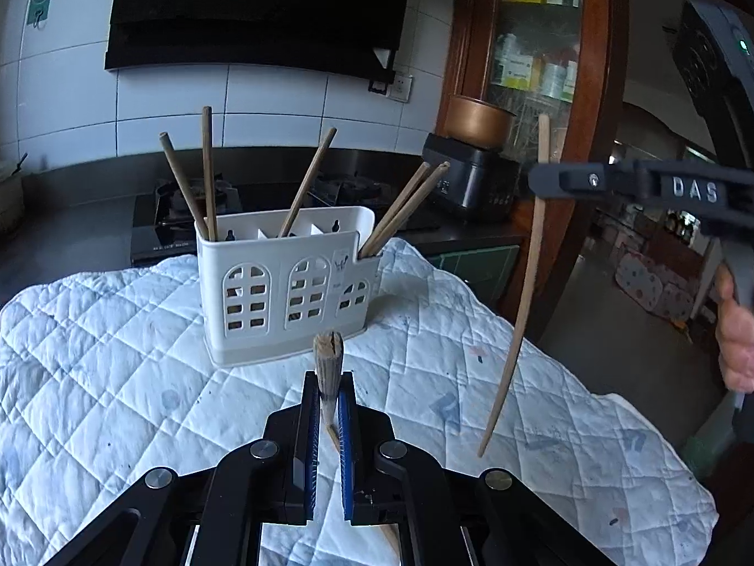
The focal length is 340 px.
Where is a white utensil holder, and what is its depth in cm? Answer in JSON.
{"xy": [269, 293], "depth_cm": 31.6}
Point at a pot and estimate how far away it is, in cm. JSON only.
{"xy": [478, 123], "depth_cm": 84.7}
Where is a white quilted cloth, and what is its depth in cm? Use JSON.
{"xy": [100, 386], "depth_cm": 28.5}
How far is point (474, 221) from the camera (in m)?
0.960
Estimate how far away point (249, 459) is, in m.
0.073
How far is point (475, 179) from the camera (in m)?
0.884
